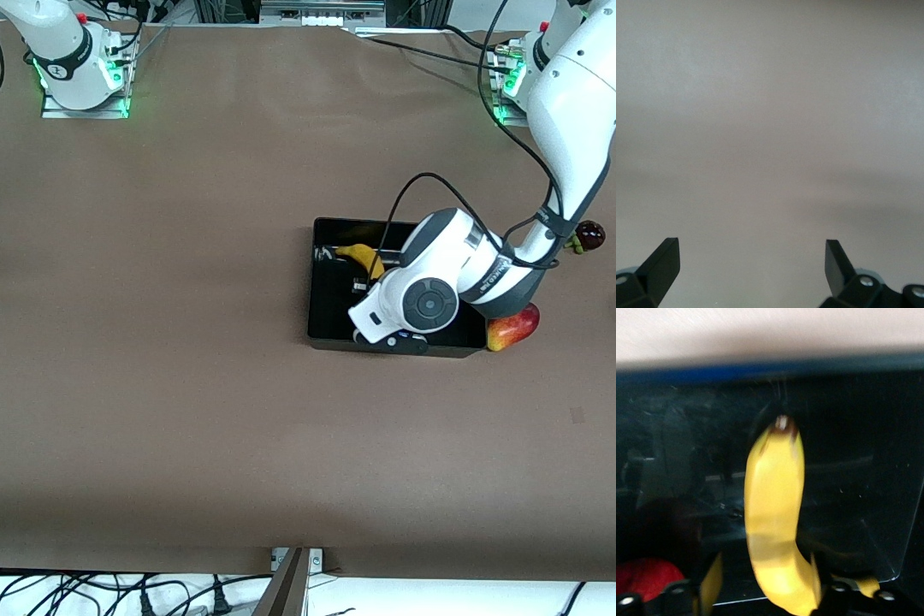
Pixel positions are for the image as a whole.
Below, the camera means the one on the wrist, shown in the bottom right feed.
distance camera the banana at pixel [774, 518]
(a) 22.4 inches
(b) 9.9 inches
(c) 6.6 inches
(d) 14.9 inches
(c) 6.6 inches
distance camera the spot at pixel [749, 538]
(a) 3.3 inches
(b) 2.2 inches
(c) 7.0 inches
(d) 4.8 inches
(c) 7.0 inches
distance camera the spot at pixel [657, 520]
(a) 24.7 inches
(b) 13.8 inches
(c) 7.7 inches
(c) 7.7 inches
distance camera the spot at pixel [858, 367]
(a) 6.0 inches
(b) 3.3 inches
(a) 6.0 inches
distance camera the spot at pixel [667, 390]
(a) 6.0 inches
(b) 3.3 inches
(a) 6.0 inches
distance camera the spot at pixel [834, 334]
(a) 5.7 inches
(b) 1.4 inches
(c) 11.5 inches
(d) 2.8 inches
(a) 5.7 inches
